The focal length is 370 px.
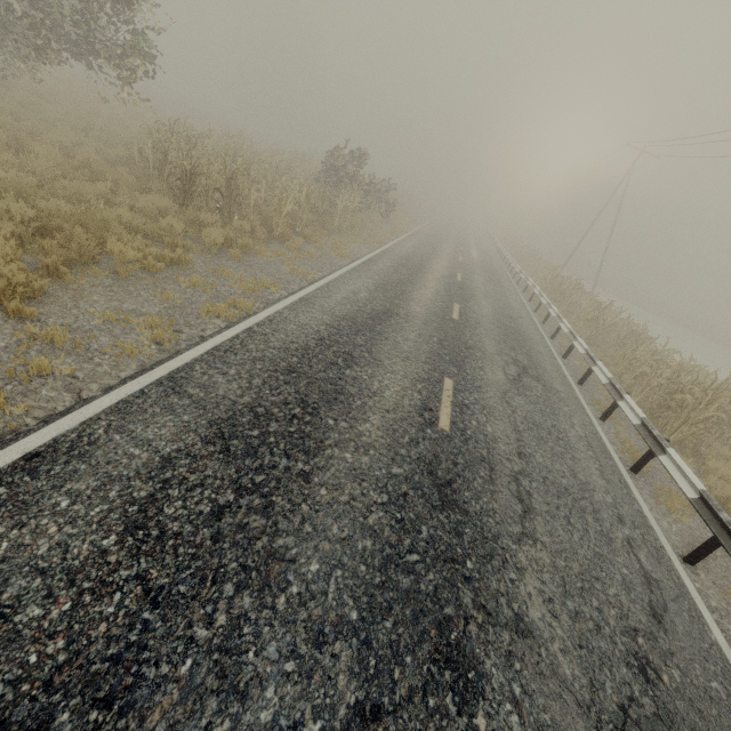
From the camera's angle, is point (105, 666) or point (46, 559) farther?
point (46, 559)

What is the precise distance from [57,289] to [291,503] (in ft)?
16.0

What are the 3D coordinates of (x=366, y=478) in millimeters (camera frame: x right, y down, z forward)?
(6, 1254, 4074)

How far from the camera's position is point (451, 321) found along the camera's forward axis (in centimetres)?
1028

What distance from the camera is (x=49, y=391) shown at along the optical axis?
3.82 metres

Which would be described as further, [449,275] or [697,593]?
[449,275]

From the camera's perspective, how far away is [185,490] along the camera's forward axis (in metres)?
3.21

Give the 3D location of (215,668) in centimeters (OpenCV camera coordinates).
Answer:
(-93, 188, 227)

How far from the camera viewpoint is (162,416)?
12.6 ft

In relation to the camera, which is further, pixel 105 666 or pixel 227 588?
pixel 227 588

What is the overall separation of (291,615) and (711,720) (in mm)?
3905

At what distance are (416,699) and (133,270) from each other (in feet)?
22.9

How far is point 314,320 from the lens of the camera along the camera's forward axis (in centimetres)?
720

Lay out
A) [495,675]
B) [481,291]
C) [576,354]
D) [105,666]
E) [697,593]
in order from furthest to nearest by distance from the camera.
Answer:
[481,291]
[576,354]
[697,593]
[495,675]
[105,666]

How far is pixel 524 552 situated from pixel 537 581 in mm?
321

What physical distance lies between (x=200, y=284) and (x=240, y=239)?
9.90ft

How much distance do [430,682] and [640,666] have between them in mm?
2314

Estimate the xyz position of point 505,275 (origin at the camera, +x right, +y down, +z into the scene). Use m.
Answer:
(9.03, -5.78, 23.58)

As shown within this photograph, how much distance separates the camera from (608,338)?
17031 mm

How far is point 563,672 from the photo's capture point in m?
3.06

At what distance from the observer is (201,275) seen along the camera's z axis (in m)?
7.49

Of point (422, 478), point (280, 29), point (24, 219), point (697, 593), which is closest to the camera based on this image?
point (422, 478)
